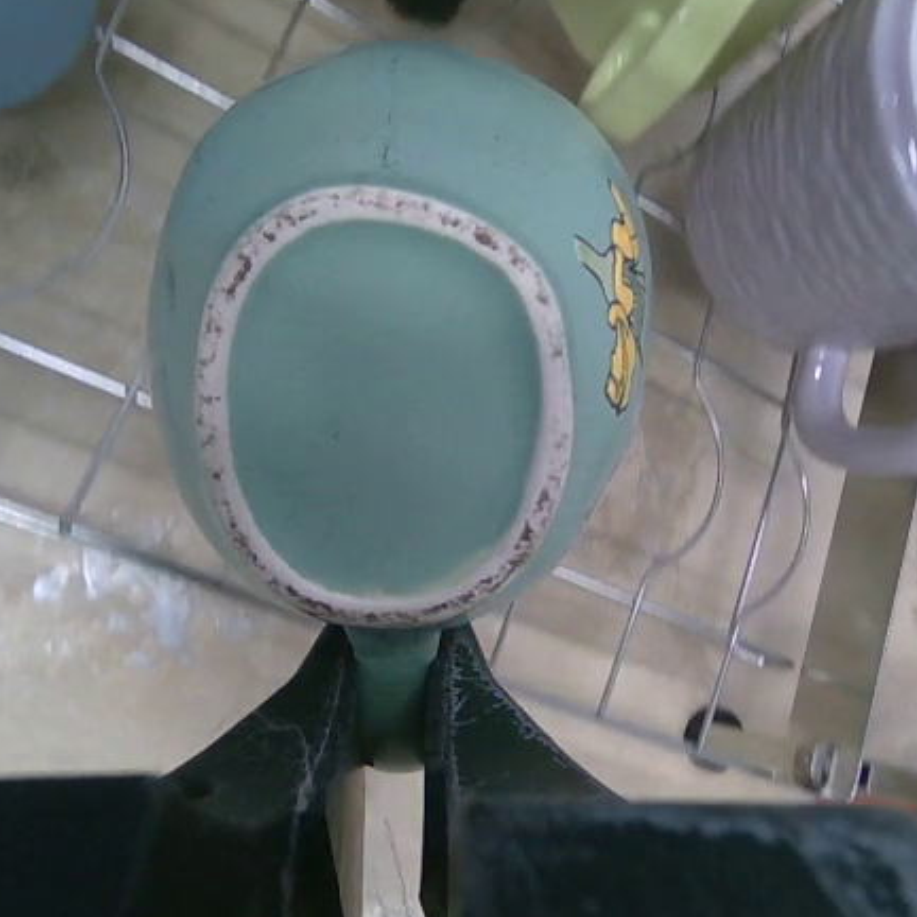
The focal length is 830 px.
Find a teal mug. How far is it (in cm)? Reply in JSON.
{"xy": [402, 291], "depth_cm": 8.9}
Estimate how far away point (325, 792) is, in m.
0.07
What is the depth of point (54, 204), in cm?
23.9
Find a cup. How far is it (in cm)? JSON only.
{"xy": [911, 185], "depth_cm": 19.1}
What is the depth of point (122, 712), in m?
0.23
